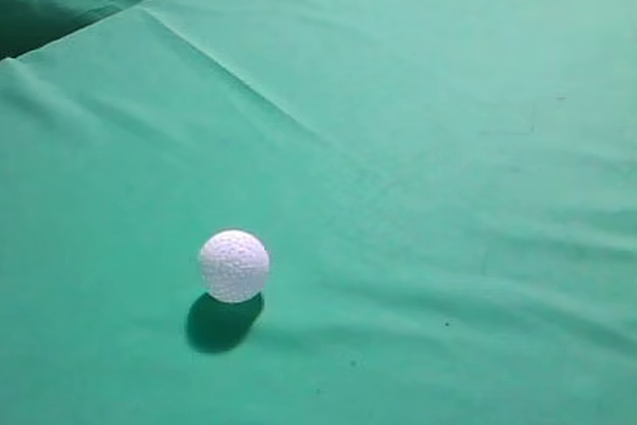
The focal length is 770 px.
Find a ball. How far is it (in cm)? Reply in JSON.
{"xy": [233, 255], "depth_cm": 37.8}
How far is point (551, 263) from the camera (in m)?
0.384
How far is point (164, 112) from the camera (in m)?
0.519
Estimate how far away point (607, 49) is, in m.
0.490
